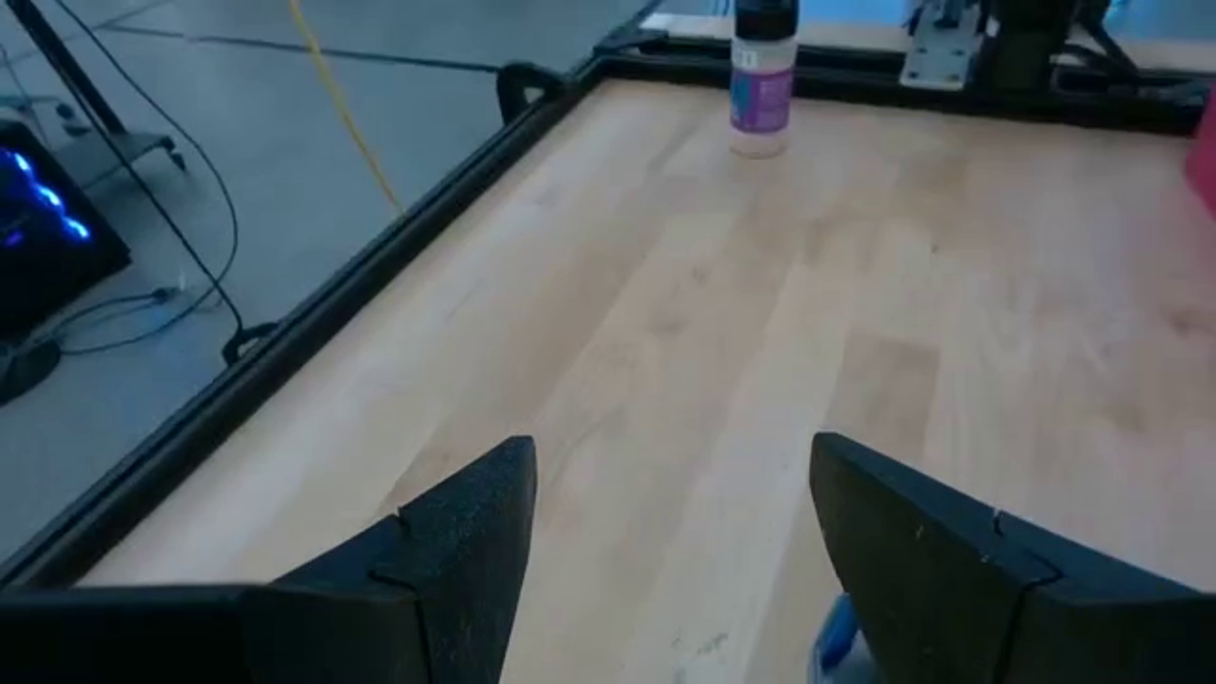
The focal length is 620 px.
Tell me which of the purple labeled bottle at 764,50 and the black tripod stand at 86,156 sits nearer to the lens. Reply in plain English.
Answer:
Going with the purple labeled bottle.
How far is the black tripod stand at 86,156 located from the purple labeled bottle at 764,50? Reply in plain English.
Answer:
Roughly 3211mm.
